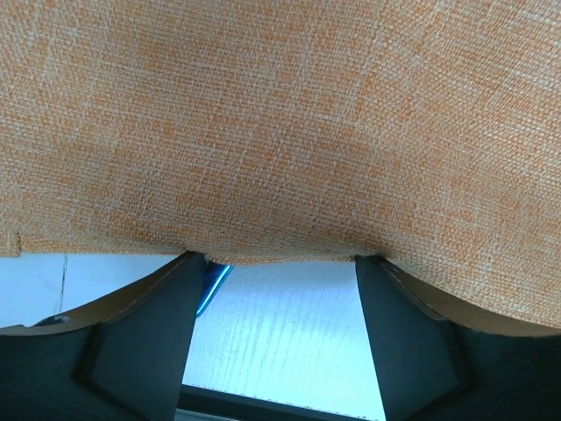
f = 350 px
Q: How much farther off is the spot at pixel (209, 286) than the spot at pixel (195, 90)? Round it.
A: Subtracting the depth of the spot at pixel (195, 90) from that of the spot at pixel (209, 286) gives 0.03 m.
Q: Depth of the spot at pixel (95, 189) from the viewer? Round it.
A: The scene depth at the spot at pixel (95, 189) is 0.13 m.
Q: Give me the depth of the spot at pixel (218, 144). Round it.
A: Along the camera's viewing axis, the spot at pixel (218, 144) is 0.12 m out.
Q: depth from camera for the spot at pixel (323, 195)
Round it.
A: The scene depth at the spot at pixel (323, 195) is 0.13 m.
